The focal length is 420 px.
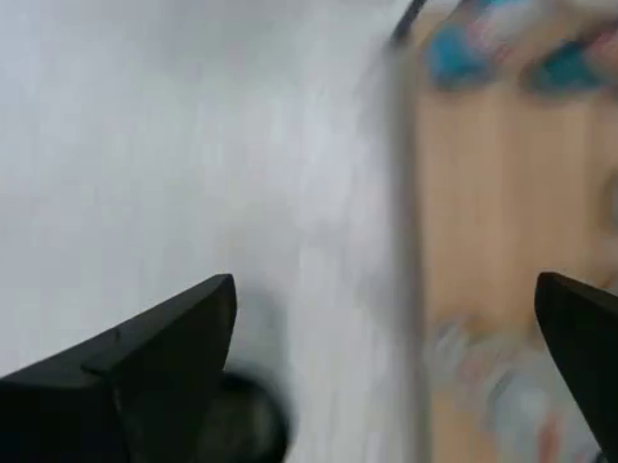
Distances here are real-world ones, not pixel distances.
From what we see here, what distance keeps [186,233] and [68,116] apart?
0.112 metres

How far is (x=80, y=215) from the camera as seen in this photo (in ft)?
1.002

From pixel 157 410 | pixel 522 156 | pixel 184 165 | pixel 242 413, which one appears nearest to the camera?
pixel 157 410

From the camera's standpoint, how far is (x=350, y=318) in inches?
12.74

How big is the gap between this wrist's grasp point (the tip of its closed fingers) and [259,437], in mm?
93

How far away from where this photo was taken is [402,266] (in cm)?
32.5

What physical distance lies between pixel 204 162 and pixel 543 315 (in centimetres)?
26.0

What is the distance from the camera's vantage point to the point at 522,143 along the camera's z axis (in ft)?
0.925

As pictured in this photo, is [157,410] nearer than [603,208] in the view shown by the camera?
Yes

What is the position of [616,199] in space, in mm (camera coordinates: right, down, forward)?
(224, -23, 285)

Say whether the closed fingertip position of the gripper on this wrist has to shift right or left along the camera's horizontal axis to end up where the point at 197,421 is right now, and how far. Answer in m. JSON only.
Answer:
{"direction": "left", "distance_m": 0.043}

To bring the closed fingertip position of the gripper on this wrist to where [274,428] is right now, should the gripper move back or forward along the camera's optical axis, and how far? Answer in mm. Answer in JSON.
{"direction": "forward", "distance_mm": 58}

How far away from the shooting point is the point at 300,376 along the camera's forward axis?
1.057 feet

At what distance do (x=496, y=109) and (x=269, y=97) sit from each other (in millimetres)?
162

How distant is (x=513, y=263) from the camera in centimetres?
28.5

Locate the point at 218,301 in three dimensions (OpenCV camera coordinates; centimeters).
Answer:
(-2.0, 1.6, 9.6)

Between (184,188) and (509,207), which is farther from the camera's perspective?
(184,188)

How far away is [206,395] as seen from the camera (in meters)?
0.093

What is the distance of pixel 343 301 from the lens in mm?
323

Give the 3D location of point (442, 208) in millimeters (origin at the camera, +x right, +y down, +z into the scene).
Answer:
(91, -15, 280)

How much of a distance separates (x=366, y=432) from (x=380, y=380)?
0.142 feet

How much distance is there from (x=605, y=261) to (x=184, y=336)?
12.67 inches

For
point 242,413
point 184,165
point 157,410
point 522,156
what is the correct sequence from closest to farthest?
point 157,410, point 242,413, point 522,156, point 184,165

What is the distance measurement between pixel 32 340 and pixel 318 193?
22.4 cm

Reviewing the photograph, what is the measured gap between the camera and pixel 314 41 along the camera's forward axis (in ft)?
1.028

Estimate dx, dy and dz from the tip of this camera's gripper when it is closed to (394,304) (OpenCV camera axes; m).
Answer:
(0.048, 0.039, 0.218)

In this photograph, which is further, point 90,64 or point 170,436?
point 90,64
